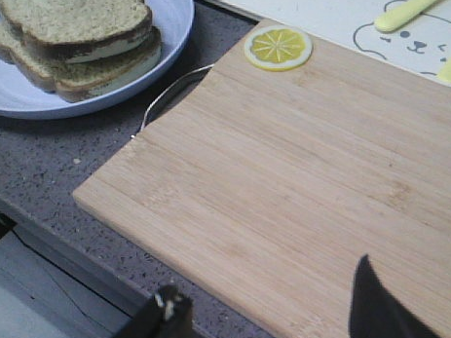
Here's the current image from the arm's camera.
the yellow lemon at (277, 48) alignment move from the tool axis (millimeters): right 11 / up 37
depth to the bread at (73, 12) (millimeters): 384
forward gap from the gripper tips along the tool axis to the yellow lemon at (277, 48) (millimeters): 327
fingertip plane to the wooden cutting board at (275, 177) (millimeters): 216
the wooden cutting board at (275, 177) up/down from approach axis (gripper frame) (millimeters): down 41
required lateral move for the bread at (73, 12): left
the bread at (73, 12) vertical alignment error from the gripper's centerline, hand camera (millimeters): up 65
